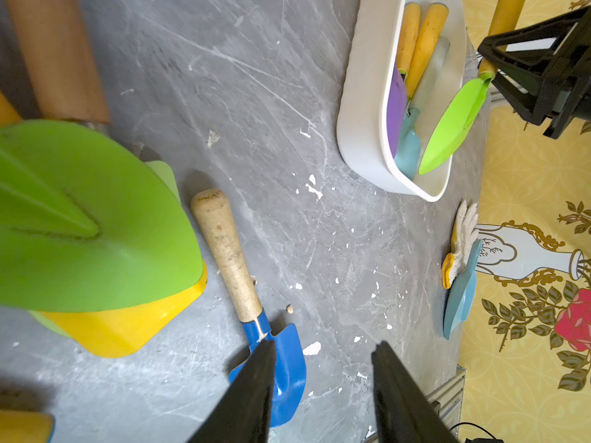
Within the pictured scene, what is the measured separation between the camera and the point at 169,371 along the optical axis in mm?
170

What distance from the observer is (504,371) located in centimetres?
57.5

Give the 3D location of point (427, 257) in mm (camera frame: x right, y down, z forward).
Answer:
(235, 60, 421)

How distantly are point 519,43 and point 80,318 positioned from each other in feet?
1.366

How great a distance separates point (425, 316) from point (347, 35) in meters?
0.430

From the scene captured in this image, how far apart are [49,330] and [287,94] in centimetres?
20.2

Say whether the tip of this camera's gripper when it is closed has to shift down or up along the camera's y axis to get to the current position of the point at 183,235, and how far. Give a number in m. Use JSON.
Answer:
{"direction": "up", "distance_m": 0.041}

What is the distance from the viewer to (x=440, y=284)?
47.4 cm

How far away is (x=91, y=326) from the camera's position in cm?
13.3

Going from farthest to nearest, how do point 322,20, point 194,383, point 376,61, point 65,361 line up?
1. point 322,20
2. point 376,61
3. point 194,383
4. point 65,361

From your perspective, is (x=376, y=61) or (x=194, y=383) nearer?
(x=194, y=383)

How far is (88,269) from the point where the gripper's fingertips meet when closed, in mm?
104

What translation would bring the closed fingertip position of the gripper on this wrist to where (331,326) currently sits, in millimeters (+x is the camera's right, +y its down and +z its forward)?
(32, 59, 173)

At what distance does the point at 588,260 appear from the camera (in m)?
0.493

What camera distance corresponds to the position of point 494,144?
2.176ft

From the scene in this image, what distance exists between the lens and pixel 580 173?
52.2 cm

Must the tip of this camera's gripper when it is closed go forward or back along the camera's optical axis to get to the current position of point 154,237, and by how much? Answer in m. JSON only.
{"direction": "forward", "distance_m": 0.038}

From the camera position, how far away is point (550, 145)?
57.0cm

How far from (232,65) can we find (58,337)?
7.03 inches

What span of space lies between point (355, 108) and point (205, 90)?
124mm

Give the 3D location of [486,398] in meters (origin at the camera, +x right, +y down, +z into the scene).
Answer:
(0.487, 0.423, 0.594)

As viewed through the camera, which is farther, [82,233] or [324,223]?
[324,223]

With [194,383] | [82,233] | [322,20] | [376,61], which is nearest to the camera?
[82,233]

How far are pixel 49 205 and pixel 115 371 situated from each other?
0.098m

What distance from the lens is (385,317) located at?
341 millimetres

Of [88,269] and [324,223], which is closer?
[88,269]

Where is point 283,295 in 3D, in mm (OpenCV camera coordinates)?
(-9, 62, 224)
